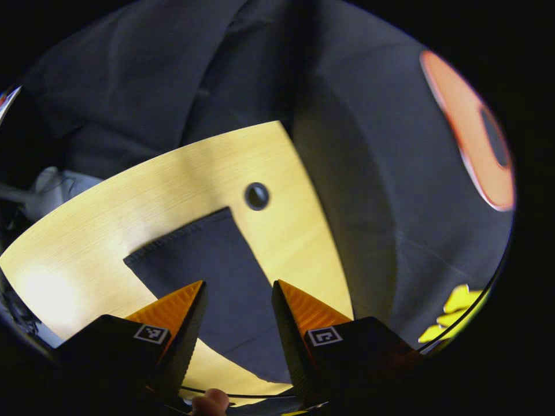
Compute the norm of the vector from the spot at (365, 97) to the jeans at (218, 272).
Roughly 38.3 centimeters

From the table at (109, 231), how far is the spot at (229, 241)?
Roughly 20.5 centimeters

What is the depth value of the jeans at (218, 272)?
Roughly 28.5 centimeters

